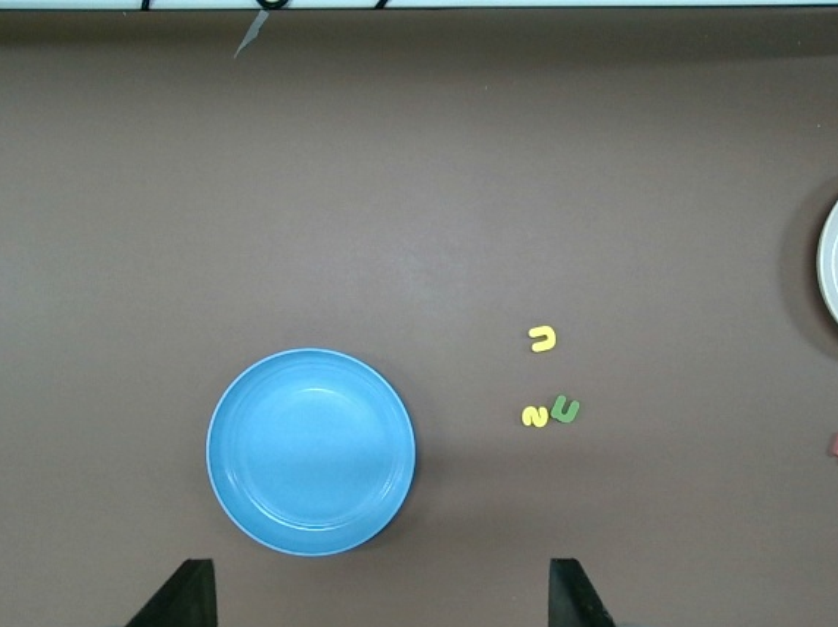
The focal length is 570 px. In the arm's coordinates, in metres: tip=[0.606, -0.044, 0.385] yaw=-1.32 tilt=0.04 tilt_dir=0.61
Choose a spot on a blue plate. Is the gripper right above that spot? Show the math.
Blue plate: at (309, 434)
Spot straight below the gripper: (416, 401)
Error right in the image ≈ -0.106 m
Error up in the image ≈ -0.030 m
Image right, in the arm's axes = (cos(yaw), sin(yaw)) = (cos(-1.32), sin(-1.32)) = (0.248, -0.969)
Image up, in the arm's axes = (-sin(yaw), cos(yaw)) = (0.969, 0.248)
Move = error right * image right + error up * image up = -0.106 * (0.248, -0.969) + (-0.030) * (0.969, 0.248) = (-0.055, 0.095) m
New position = tip + move = (0.606, -0.044) + (-0.055, 0.095) = (0.551, 0.051) m
Distance to move = sqrt((-0.055)^2 + 0.095^2) = 0.110 m
Lined up (within 0.02 m)? 0.110 >= 0.02, so no
